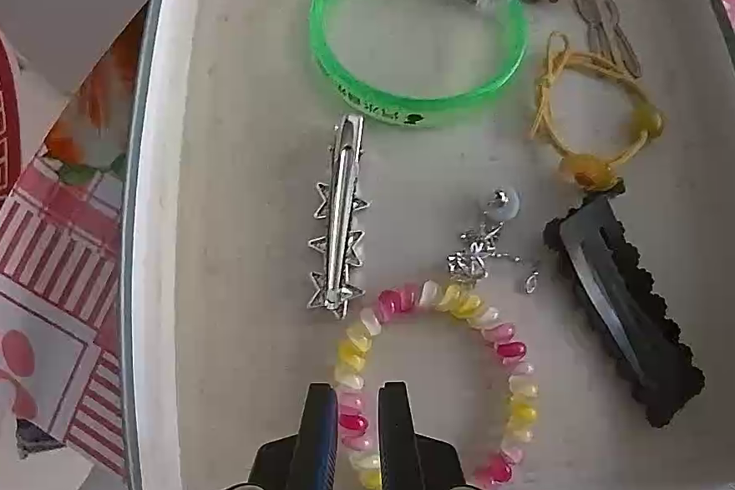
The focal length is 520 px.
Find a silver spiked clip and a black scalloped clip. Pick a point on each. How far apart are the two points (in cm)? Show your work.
Silver spiked clip: pixel (338, 243), depth ≈ 15.6 cm
Black scalloped clip: pixel (612, 288), depth ≈ 15.5 cm
Offset across the image ≈ 9.0 cm
Depth offset = 15.6 − 15.5 = 0.1 cm
Straight-line distance = √(offset across the image² + depth offset²) = √(9.0² + 0.1²) = 9.0 cm
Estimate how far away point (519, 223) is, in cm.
16.3
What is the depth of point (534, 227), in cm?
16.2
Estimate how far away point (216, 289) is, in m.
0.16
